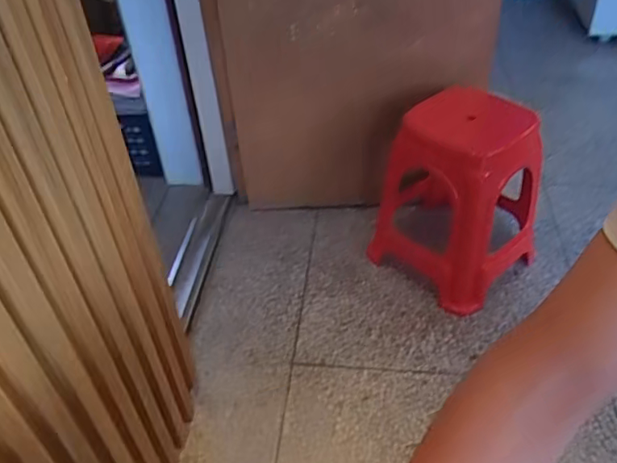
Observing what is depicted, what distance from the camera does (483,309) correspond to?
5.697ft

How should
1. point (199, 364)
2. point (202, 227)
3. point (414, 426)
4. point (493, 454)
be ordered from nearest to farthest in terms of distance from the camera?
point (493, 454)
point (414, 426)
point (199, 364)
point (202, 227)

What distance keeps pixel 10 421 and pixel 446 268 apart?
1.170m

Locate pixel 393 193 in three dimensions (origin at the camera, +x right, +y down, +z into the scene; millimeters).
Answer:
(267, -118, 1797)

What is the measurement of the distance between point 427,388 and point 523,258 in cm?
58.7

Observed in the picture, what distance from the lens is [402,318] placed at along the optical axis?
171.5cm

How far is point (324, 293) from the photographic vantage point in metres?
1.799

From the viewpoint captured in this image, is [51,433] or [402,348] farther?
[402,348]

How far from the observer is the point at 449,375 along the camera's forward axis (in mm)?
1526

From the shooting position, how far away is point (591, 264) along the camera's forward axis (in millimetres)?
331

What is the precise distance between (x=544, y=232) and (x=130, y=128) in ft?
5.365

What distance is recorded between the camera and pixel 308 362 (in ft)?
5.205

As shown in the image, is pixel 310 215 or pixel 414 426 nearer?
pixel 414 426

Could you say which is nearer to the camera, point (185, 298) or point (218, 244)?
point (185, 298)

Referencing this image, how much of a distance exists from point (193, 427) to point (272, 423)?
0.654 feet

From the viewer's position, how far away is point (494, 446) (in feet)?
1.078

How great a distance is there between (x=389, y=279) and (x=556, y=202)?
0.706m

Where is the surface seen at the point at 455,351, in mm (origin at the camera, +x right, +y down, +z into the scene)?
(410, 335, 1590)

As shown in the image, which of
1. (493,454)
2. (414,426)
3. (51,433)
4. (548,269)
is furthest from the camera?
(548,269)

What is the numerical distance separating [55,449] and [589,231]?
5.940 ft

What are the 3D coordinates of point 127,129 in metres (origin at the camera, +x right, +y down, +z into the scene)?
(-0.740, -0.416, 2.321)

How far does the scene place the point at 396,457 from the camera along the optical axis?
1345 mm

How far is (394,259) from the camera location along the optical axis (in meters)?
1.902
